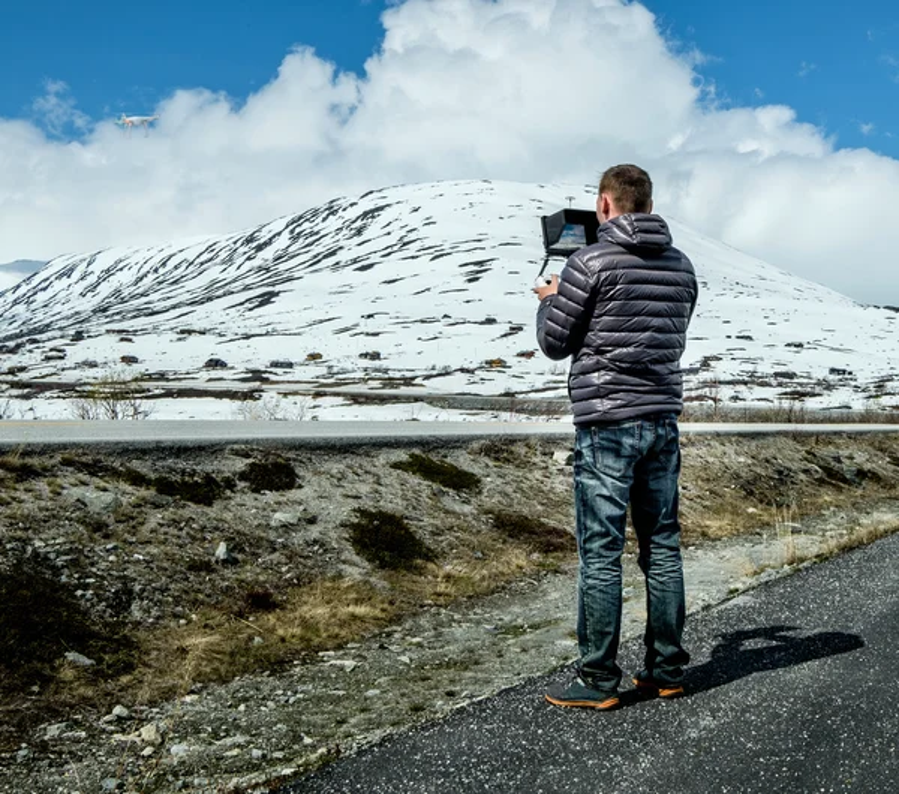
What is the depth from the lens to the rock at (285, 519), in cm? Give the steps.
Edge pixels: (271, 518), (299, 521)
Real size across the view ≈ 28.6 cm
Apparent size = √((299 - 271)² + (521 - 518)²) = 28 px
Focal length ≈ 830 px
Depth = focal length · real size / apparent size = 830 · 28.6 / 28 = 847.8 cm
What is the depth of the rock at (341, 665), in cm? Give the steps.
Edge pixels: (326, 664), (358, 665)
Real size across the view ≈ 23.1 cm
Apparent size = √((358 - 326)² + (665 - 664)²) = 32 px
Depth = focal length · real size / apparent size = 830 · 23.1 / 32 = 599.2 cm
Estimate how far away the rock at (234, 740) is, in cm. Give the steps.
Edge pixels: (214, 742), (250, 739)
Real size across the view ≈ 19.4 cm
Apparent size = √((250 - 214)² + (742 - 739)²) = 36 px
Depth = focal length · real size / apparent size = 830 · 19.4 / 36 = 447.3 cm
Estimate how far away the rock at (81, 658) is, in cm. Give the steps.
Edge pixels: (64, 654), (95, 665)
Real size across the view ≈ 22.0 cm
Apparent size = √((95 - 64)² + (665 - 654)²) = 33 px
Depth = focal length · real size / apparent size = 830 · 22.0 / 33 = 553.3 cm
